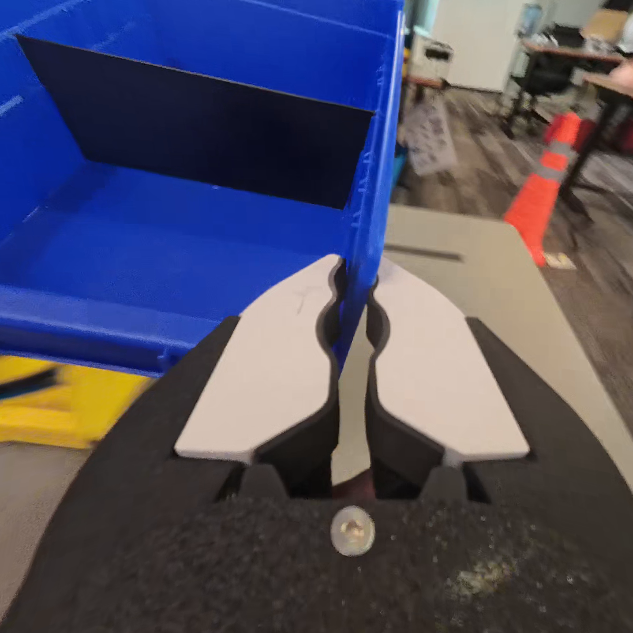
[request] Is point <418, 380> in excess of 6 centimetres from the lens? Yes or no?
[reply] Yes
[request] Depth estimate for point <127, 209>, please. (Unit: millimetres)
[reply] 237 millimetres
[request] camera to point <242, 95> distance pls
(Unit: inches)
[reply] 7.6 inches
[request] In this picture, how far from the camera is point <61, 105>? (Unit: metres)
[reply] 0.223 metres
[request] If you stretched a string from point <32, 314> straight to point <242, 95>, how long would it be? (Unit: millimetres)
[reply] 146 millimetres
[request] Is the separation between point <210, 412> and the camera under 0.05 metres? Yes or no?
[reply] No
